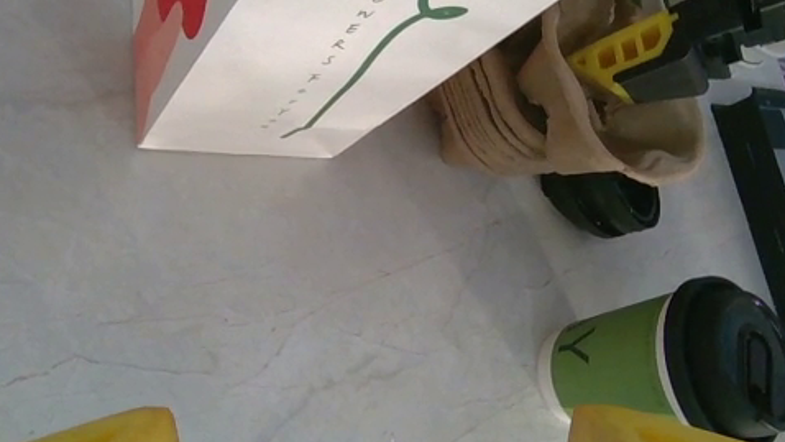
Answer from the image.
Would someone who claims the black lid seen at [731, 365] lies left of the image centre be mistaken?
yes
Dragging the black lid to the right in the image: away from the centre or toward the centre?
away from the centre
